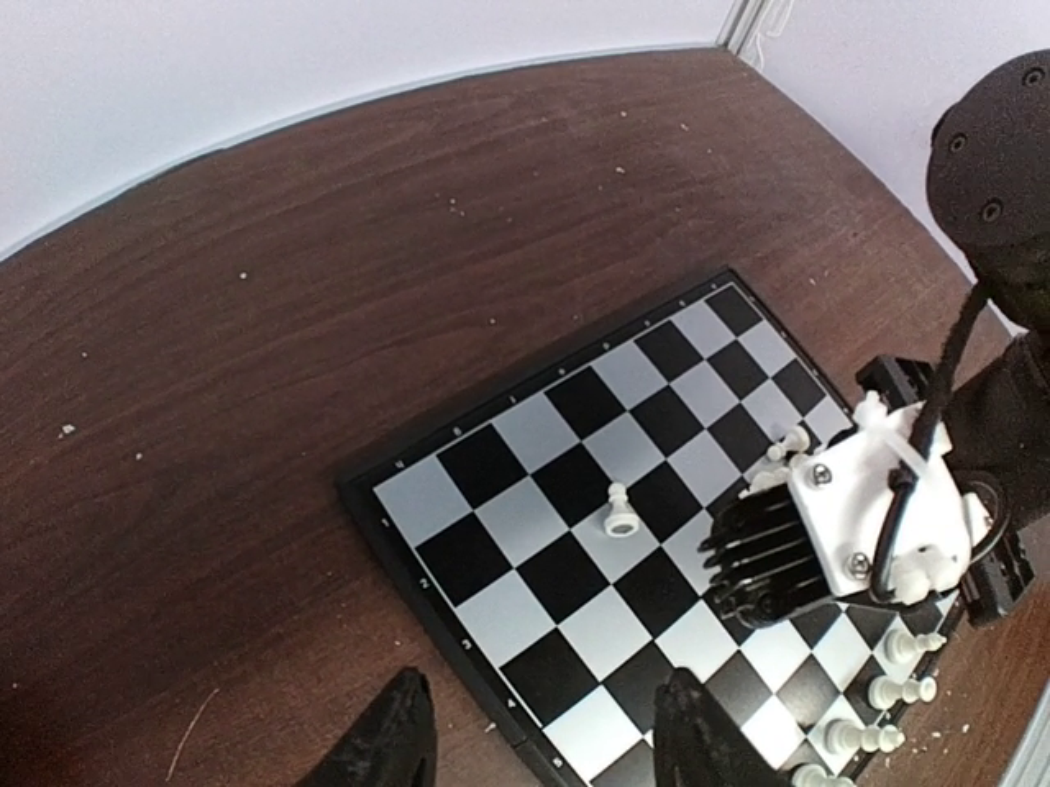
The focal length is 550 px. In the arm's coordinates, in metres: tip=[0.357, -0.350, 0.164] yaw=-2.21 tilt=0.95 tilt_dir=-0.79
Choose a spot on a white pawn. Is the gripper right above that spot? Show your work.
White pawn: at (883, 692)
Spot straight below the gripper: (480, 690)
Gap right in the picture ≈ 0.207 m
Gap up in the picture ≈ -0.018 m
Picture right, in the arm's axes = (cos(yaw), sin(yaw)) = (cos(-2.21), sin(-2.21)) = (-0.597, -0.803)
Picture up, in the arm's axes = (-sin(yaw), cos(yaw)) = (0.803, -0.597)
Move = gap right * picture right + gap up * picture up = 0.207 * (-0.597, -0.803) + (-0.018) * (0.803, -0.597) = (-0.138, -0.155) m
New position = tip + move = (0.357, -0.350) + (-0.138, -0.155) = (0.219, -0.505) m
Length of the move = sqrt((-0.138)^2 + (-0.155)^2) = 0.208 m
Lined up (within 0.02 m)? 0.208 >= 0.02, so no
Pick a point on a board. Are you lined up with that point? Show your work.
Board: at (560, 618)
Spot straight below the gripper: (480, 690)
Gap right in the picture ≈ 0.033 m
Gap up in the picture ≈ 0.032 m
Picture right, in the arm's axes = (cos(yaw), sin(yaw)) = (cos(-2.21), sin(-2.21)) = (-0.597, -0.803)
Picture up, in the arm's axes = (-sin(yaw), cos(yaw)) = (0.803, -0.597)
Move = gap right * picture right + gap up * picture up = 0.033 * (-0.597, -0.803) + 0.032 * (0.803, -0.597) = (0.006, -0.046) m
New position = tip + move = (0.357, -0.350) + (0.006, -0.046) = (0.363, -0.396) m
Length of the move = sqrt(0.006^2 + (-0.046)^2) = 0.046 m
Lined up (within 0.02 m)? 0.046 >= 0.02, so no
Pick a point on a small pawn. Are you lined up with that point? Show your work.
Small pawn: at (903, 646)
Spot straight below the gripper: (480, 690)
Gap right in the picture ≈ 0.226 m
Gap up in the picture ≈ 0.005 m
Picture right, in the arm's axes = (cos(yaw), sin(yaw)) = (cos(-2.21), sin(-2.21)) = (-0.597, -0.803)
Picture up, in the arm's axes = (-sin(yaw), cos(yaw)) = (0.803, -0.597)
Move = gap right * picture right + gap up * picture up = 0.226 * (-0.597, -0.803) + 0.005 * (0.803, -0.597) = (-0.131, -0.184) m
New position = tip + move = (0.357, -0.350) + (-0.131, -0.184) = (0.226, -0.534) m
Length of the move = sqrt((-0.131)^2 + (-0.184)^2) = 0.226 m
Lined up (within 0.02 m)? 0.226 >= 0.02, so no
